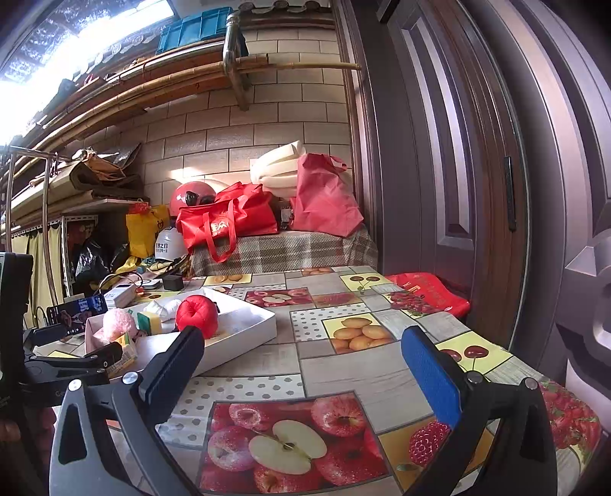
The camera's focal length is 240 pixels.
**Question:** Give an estimate of the distance between the spot at column 281, row 134 and the door at column 477, row 153.
**Answer:** approximately 38 inches

**Question:** Give an estimate of the distance between the tray at column 244, row 336 and the spot at column 464, row 89.
**Answer:** approximately 34 inches

**Question:** Give an estimate of the distance between the spot at column 233, row 453 and the spot at column 372, row 408.
**Answer:** approximately 6 inches

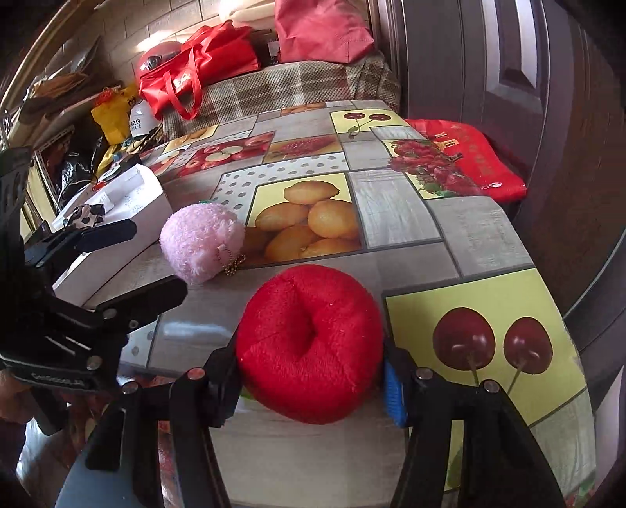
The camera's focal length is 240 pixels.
**Question:** Give an estimate of the distance between the spot at column 160, row 309 and the spot at column 473, row 206.
**Answer:** approximately 9 inches

**Question:** Give an estimate of the distance between the fruit-print tabletop at column 395, row 203 and the red plush apple at column 311, row 346.
**Answer:** approximately 6 inches

**Question:** Give an estimate of the distance between the spot at column 506, row 226 and the spot at column 248, row 322.
**Answer:** approximately 8 inches

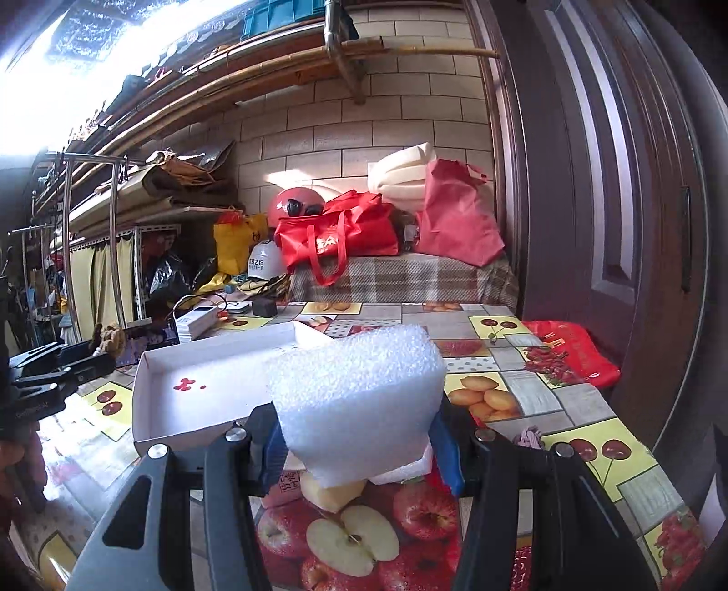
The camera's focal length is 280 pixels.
**Question:** Give an estimate of the distance between the spot at column 297, row 424 and the spot at column 362, row 522.
**Answer:** approximately 6 inches

**Question:** Give an estimate of the distance between the spot at column 518, row 227 and the spot at column 362, row 375.
**Answer:** approximately 36 inches

**Question:** Give an estimate of the distance between the foam block at column 357, row 396 and the spot at column 283, row 428.
**Answer:** approximately 1 inch

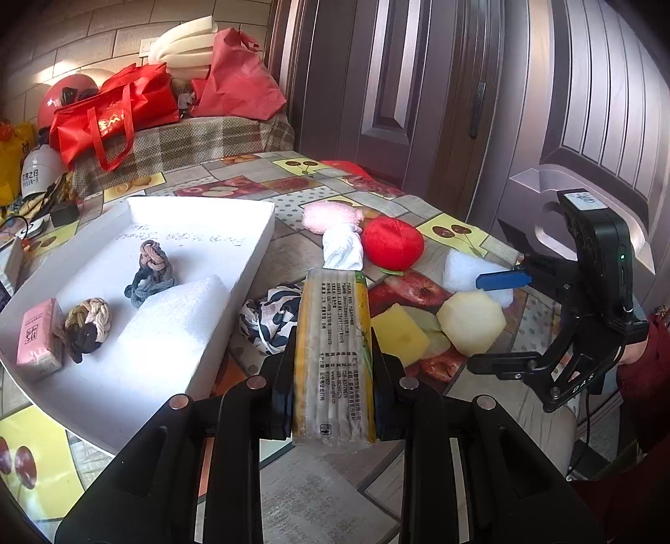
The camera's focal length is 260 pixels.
**Question:** Give an estimate of the distance between the flat yellow packet at column 331, row 335 and the white foam block at column 176, row 318.
**Answer:** approximately 4 inches

**Question:** Give an estimate of the distance between the spot at column 251, row 337 and the dark door at column 419, row 105.
**Answer:** approximately 31 inches

**Question:** Give an estimate of the distance between the spot at column 489, row 96 and the spot at column 230, row 98.
**Answer:** approximately 27 inches

